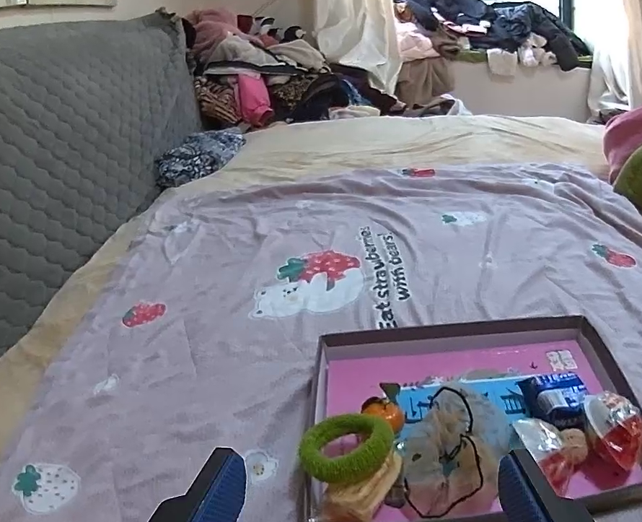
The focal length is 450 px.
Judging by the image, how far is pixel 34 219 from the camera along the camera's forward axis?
29.74 inches

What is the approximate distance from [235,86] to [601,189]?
145.0cm

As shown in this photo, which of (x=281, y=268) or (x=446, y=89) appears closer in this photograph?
(x=281, y=268)

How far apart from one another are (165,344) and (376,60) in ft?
6.918

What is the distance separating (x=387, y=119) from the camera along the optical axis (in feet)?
5.135

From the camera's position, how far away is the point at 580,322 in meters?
0.435

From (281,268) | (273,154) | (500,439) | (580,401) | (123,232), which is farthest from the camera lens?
(273,154)

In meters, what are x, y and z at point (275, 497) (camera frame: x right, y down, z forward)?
(-0.041, 0.191, 0.328)

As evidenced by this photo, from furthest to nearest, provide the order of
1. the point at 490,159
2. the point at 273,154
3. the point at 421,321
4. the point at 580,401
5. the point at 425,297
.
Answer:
the point at 273,154 → the point at 490,159 → the point at 425,297 → the point at 421,321 → the point at 580,401

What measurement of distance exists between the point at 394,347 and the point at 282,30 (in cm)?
235.0

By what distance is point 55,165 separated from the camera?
842 mm

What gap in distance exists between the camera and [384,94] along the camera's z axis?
2.200 meters

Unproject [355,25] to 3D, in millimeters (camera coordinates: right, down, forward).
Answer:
(149, -1293, 2193)

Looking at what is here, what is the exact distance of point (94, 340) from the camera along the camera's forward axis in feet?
1.859

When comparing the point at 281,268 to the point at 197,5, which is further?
the point at 197,5

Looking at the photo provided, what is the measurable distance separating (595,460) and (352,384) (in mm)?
248

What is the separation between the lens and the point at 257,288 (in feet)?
2.029

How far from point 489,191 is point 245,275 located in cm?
49.5

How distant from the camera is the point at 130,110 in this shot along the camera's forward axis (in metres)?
1.176

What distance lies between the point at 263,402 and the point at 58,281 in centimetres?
60.4

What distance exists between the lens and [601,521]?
0.250 meters

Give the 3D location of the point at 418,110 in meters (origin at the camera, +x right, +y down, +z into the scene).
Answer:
(0.503, -0.834, 2.298)

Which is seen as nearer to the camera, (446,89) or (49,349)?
(49,349)
